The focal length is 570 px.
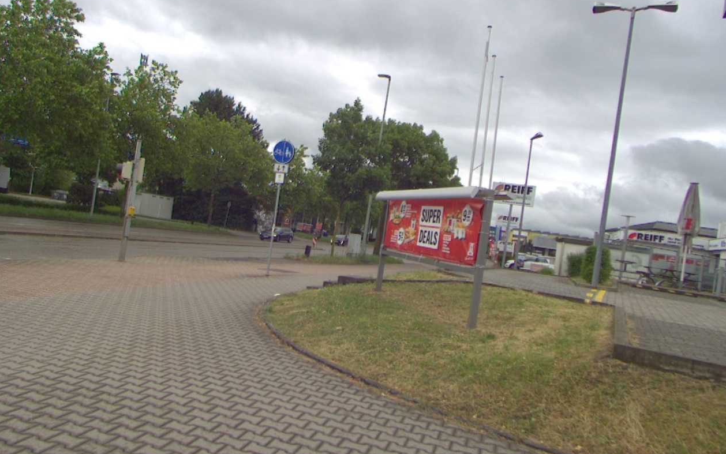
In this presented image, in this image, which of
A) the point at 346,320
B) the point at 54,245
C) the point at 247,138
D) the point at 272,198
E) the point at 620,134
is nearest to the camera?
the point at 346,320

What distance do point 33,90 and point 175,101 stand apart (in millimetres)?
16841

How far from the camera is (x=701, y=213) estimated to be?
24.6 m

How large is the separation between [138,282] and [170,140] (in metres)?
37.6

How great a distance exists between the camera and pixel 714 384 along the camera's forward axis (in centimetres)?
499

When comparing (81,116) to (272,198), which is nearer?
(81,116)

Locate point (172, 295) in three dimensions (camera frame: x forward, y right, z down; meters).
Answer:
(9.25, -3.18, 1.09)

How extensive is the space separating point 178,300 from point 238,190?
202ft

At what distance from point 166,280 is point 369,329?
19.6 ft

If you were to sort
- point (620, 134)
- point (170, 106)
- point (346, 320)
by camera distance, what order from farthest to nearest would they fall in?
point (170, 106), point (620, 134), point (346, 320)

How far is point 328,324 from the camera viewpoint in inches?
291

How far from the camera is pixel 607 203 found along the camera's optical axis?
52.5 ft

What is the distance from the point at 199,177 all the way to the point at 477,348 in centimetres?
5360

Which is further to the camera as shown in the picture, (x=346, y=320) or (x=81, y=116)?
(x=81, y=116)

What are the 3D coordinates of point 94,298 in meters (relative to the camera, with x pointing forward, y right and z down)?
(7.88, -3.87, 1.00)

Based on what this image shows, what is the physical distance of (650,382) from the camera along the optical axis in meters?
5.00

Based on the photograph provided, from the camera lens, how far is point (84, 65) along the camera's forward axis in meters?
32.8

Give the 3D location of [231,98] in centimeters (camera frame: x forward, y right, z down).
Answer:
(7160, -1689, -1579)

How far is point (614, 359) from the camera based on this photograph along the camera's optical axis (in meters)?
5.33

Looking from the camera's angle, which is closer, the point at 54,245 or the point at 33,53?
the point at 54,245

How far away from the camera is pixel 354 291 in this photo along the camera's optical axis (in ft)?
32.9

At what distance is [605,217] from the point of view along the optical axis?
16.0m

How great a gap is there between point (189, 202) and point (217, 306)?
6651 centimetres
